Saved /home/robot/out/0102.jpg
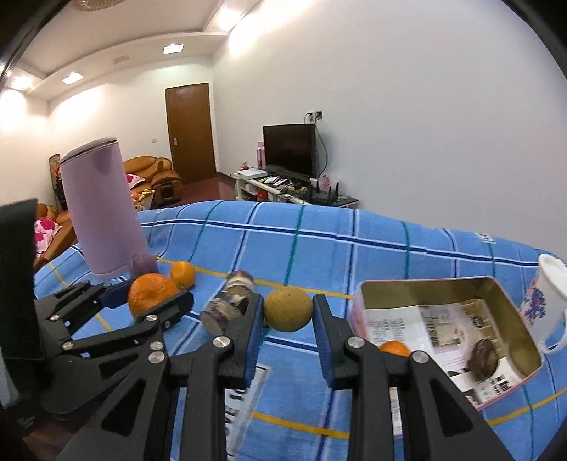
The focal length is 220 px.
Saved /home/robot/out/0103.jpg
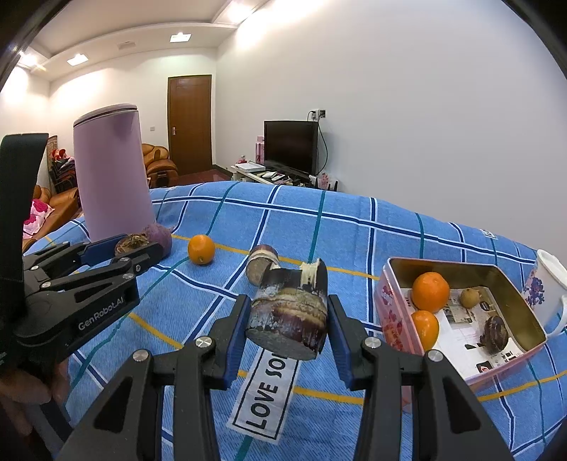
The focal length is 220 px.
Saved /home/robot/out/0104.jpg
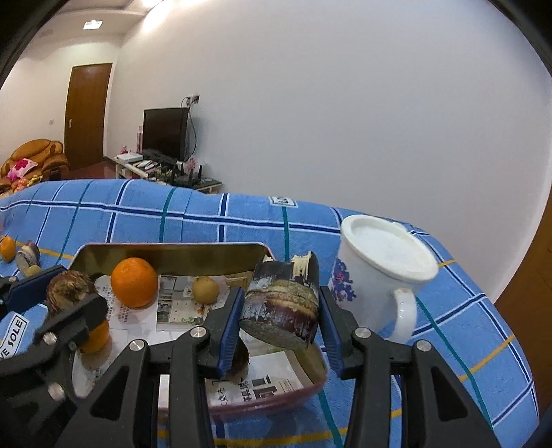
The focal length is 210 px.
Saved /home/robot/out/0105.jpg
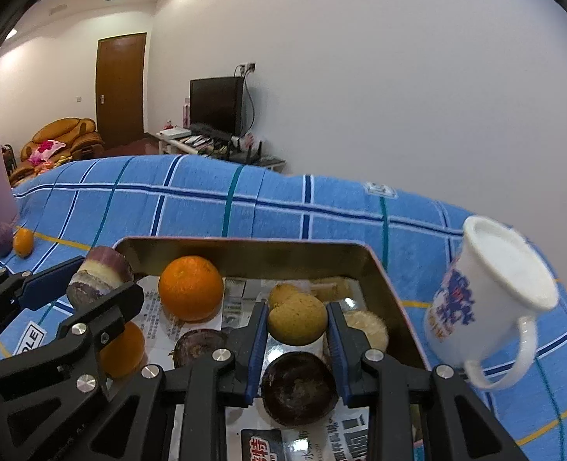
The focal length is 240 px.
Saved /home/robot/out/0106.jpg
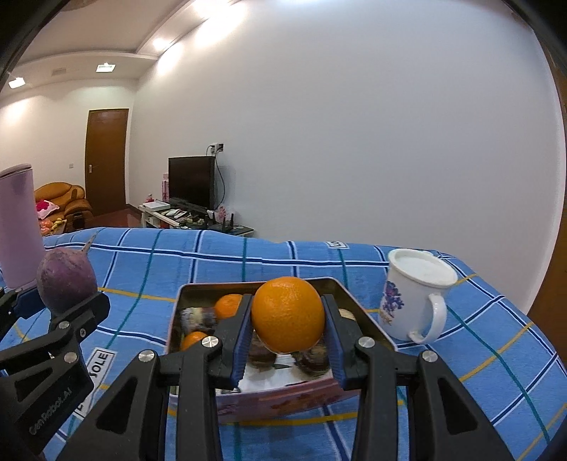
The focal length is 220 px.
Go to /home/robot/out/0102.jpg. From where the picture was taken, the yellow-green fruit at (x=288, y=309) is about 0.11 m away.
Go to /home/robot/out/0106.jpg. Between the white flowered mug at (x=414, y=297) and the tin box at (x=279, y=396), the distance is 0.18 m.
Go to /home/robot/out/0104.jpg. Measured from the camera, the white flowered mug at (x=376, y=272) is 0.14 m away.
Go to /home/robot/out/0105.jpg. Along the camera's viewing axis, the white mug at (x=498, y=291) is 0.09 m out.
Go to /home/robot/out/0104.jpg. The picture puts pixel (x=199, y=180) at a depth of 1.40 m.
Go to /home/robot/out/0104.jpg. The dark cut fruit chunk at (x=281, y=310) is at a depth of 0.09 m.
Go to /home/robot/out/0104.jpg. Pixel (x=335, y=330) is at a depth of 0.08 m.
